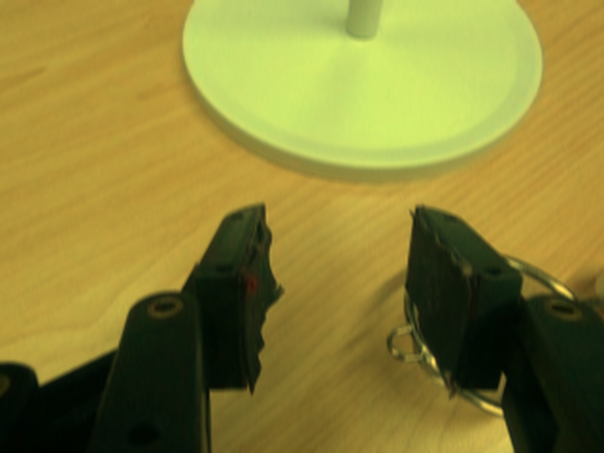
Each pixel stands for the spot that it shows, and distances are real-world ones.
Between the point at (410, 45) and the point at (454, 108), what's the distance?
approximately 5.3 cm

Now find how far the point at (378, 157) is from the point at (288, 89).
approximately 6.4 cm

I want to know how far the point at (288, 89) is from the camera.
approximately 22.0 cm

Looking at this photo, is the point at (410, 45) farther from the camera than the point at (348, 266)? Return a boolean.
true

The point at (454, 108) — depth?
approximately 21.6 cm

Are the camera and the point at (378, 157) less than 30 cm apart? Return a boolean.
true

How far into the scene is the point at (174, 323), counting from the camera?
approximately 6.7 cm

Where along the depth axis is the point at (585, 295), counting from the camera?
approximately 17.6 cm

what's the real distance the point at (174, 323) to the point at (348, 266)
approximately 12.0 cm

